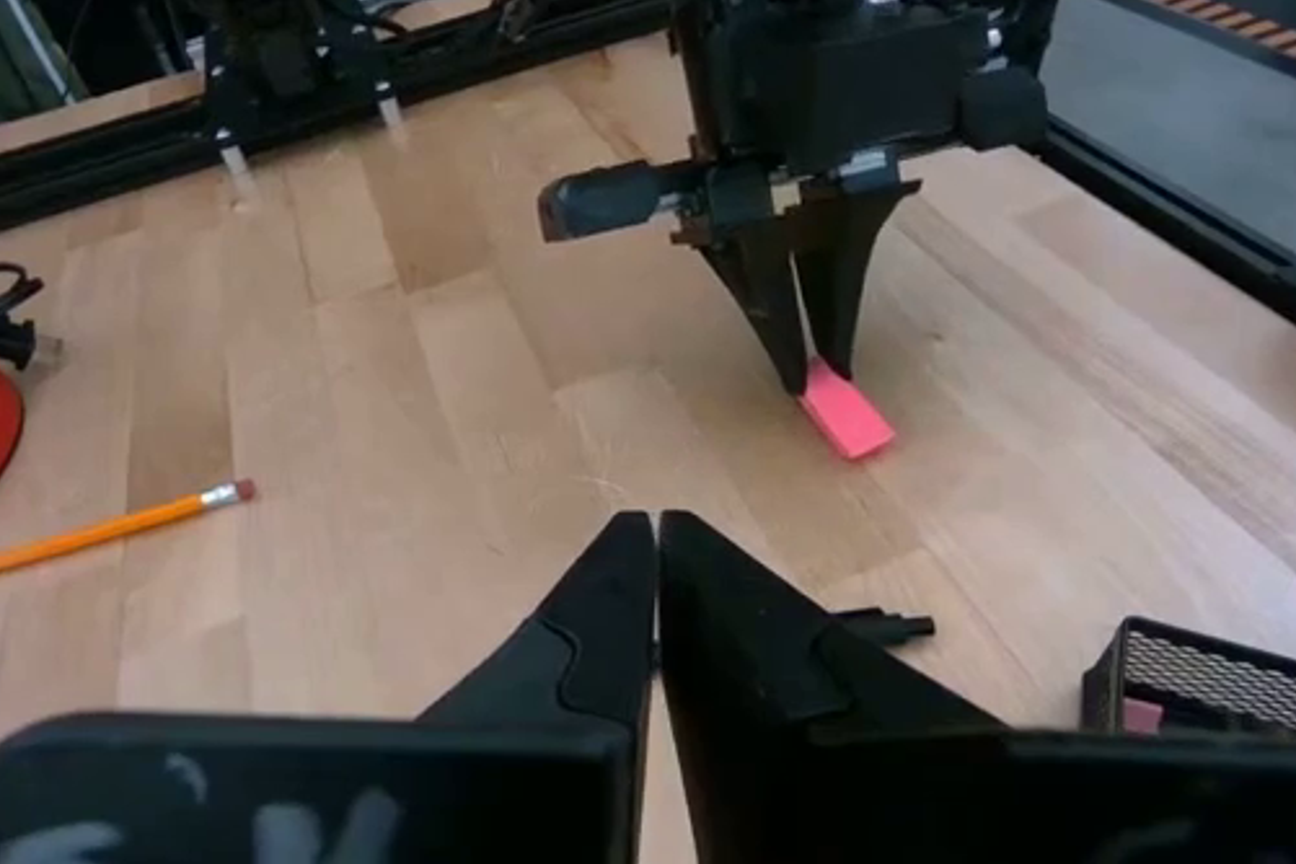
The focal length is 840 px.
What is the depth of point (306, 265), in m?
0.464
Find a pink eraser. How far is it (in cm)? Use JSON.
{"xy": [849, 422], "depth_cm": 32.2}
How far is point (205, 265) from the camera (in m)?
0.479
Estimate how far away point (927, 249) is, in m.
0.395
